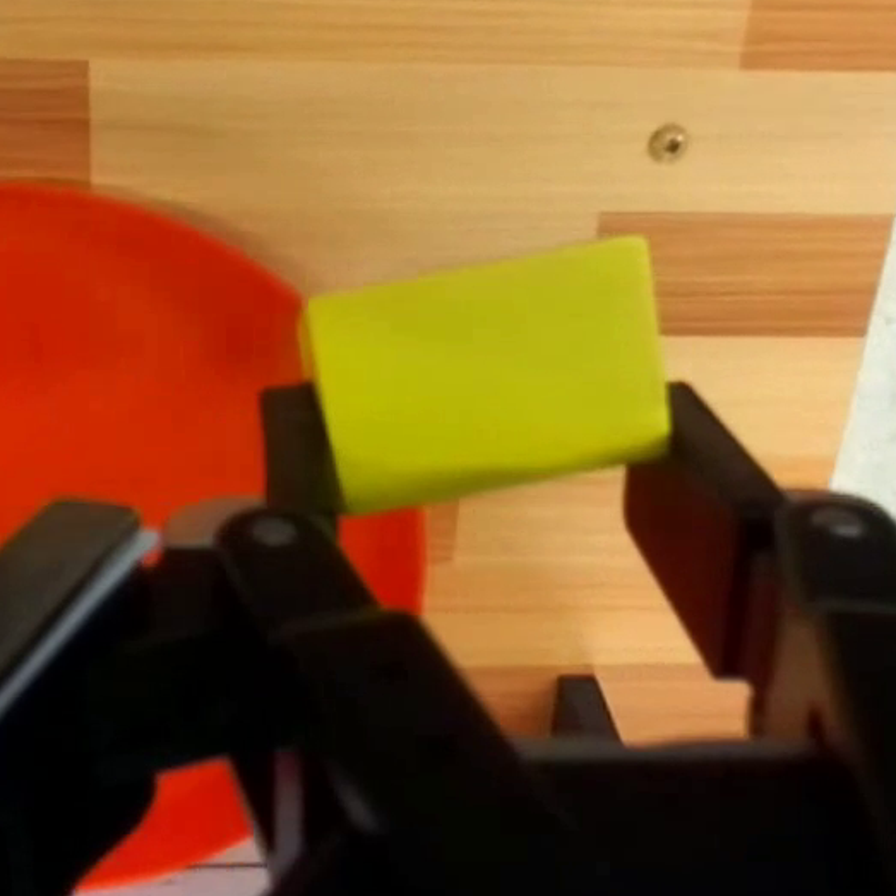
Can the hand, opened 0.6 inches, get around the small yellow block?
no
